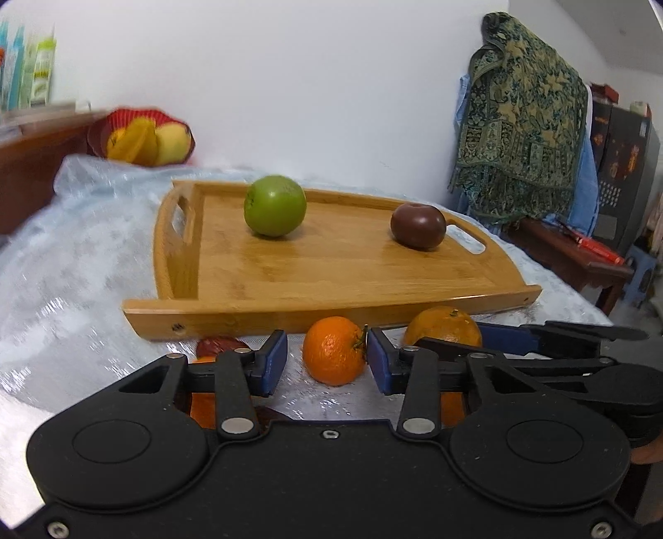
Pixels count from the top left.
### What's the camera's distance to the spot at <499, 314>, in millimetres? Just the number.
276

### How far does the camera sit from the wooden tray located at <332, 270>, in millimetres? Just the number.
268

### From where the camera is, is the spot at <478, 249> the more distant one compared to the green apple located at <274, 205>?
Yes

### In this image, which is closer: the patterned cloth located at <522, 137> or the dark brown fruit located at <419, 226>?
dark brown fruit

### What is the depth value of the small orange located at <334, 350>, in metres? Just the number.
0.148

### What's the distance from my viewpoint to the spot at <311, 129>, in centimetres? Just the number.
70.5

